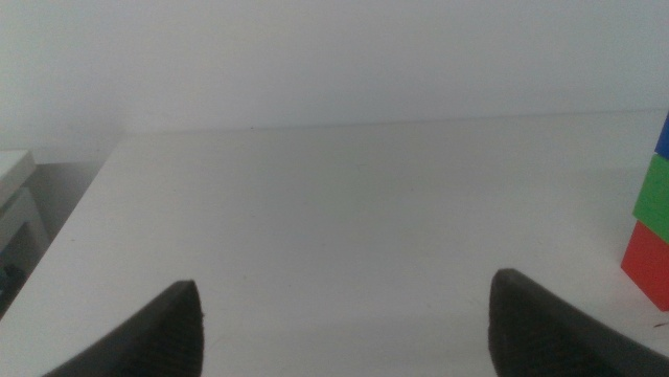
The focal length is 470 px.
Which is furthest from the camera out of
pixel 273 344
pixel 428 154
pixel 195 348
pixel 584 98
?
pixel 584 98

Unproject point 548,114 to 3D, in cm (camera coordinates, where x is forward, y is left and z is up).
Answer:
(65.5, -29.5, 10.1)

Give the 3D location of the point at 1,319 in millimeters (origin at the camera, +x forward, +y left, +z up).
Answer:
(332, 233, -92)

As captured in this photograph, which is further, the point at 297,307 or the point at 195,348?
the point at 297,307

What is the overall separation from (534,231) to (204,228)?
0.959 ft

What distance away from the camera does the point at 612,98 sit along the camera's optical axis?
0.649 metres

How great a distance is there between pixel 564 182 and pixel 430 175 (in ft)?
0.448

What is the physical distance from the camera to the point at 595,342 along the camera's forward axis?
0.267ft

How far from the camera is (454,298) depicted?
0.347 m

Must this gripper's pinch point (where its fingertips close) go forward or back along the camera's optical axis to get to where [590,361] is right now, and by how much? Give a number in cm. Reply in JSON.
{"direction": "back", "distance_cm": 4.2}

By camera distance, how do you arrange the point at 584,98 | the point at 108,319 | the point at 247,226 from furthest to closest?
the point at 584,98, the point at 247,226, the point at 108,319

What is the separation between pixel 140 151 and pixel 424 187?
0.338m

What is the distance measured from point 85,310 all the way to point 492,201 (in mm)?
361

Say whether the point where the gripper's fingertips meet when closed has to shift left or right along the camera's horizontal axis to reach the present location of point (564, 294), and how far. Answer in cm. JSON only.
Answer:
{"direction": "right", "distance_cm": 16.5}

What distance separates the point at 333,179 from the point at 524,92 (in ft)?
1.007

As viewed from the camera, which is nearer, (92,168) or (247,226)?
(247,226)

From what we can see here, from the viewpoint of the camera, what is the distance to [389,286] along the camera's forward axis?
0.358 meters

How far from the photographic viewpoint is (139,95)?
1.908 ft

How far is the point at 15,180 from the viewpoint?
0.542m

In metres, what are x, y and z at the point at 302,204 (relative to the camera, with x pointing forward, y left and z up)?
(0.459, 0.031, -0.016)

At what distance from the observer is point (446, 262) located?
383 mm

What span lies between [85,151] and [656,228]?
2.015 ft

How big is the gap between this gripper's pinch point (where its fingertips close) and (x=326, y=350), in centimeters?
20.2

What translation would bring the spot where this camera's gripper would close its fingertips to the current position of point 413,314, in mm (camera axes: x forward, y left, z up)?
(214, -52, -58)

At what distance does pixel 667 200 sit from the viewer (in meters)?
0.303

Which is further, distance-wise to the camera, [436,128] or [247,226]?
[436,128]

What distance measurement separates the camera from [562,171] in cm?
51.4
